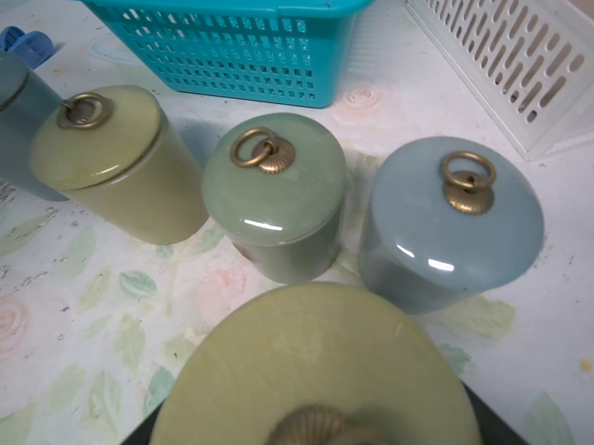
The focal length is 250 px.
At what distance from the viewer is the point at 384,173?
0.426ft

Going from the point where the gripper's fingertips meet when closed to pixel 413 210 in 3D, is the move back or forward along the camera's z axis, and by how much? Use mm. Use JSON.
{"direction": "forward", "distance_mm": 24}

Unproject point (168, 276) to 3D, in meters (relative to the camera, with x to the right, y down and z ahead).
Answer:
(-0.105, 0.042, 0.210)

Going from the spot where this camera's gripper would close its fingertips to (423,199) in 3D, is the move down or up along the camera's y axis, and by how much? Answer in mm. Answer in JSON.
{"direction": "up", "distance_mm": 63}

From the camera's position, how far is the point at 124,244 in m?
0.23

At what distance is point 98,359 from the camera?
0.620 ft

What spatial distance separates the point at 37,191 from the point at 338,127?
28.8 centimetres

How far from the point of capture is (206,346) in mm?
67

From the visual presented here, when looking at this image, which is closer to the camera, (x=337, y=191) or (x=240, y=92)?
(x=337, y=191)

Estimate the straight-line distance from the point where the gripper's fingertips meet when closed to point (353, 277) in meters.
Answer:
0.11

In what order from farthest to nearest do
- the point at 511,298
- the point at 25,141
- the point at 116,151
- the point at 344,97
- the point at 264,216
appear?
the point at 344,97 > the point at 25,141 > the point at 511,298 > the point at 116,151 > the point at 264,216

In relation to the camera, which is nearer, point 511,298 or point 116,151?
point 116,151

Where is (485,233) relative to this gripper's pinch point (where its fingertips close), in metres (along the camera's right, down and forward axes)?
(0.076, -0.049, 0.011)

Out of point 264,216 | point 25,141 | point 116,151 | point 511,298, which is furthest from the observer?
point 25,141

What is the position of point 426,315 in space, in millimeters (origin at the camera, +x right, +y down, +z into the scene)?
(94, 63, 175)

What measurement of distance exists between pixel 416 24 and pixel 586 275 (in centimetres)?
31.6

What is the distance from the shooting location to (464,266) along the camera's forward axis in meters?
0.11

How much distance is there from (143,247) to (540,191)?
34.8cm

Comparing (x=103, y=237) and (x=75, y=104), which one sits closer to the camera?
(x=75, y=104)

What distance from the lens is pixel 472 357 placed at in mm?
163

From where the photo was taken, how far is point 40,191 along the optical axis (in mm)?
242

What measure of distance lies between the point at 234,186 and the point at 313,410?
0.325 ft

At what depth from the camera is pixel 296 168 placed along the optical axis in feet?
0.43

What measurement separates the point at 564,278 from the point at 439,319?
0.334ft

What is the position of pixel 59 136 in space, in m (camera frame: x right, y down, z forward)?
(-0.136, -0.046, 0.153)

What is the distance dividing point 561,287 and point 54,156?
1.130 feet

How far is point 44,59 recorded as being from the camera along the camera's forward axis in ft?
1.17
